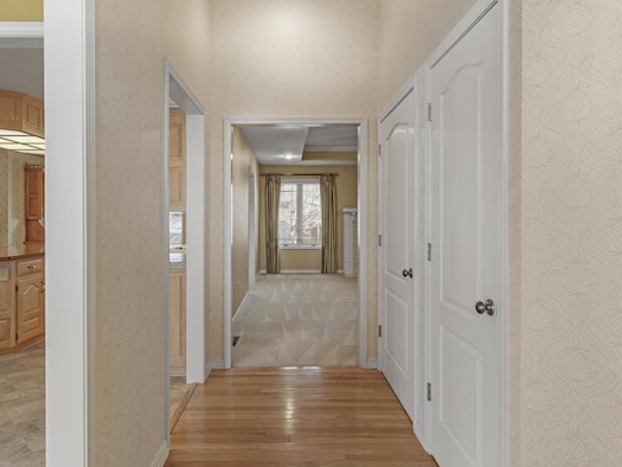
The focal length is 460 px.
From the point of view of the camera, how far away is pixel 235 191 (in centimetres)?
574

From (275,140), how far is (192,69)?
3977mm

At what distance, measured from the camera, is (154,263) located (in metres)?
2.23

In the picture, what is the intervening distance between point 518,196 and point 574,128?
253mm

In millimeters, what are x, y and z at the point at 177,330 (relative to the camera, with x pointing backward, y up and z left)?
(-3556, -748, 1038)

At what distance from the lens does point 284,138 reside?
6784 mm

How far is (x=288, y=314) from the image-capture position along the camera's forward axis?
19.4 ft

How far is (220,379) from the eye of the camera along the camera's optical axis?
138 inches

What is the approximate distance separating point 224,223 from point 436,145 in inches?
78.5

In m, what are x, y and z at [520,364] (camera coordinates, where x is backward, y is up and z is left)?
(-1.48, -0.42, -0.67)

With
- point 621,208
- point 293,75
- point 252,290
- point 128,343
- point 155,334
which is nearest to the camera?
point 621,208

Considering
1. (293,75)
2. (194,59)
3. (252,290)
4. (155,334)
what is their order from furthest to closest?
1. (252,290)
2. (293,75)
3. (194,59)
4. (155,334)

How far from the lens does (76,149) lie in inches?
57.6

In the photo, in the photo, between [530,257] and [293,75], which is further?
[293,75]

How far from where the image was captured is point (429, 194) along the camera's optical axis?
239 centimetres

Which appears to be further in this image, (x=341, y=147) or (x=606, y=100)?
(x=341, y=147)

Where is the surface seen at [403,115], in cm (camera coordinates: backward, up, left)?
(-291, 75, -59)

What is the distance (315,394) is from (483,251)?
1.91 metres

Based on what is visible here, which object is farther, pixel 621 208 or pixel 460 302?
pixel 460 302

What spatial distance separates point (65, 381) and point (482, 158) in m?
1.67

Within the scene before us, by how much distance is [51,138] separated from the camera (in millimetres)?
1467

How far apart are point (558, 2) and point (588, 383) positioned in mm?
1159

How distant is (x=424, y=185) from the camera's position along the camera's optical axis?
8.09 feet
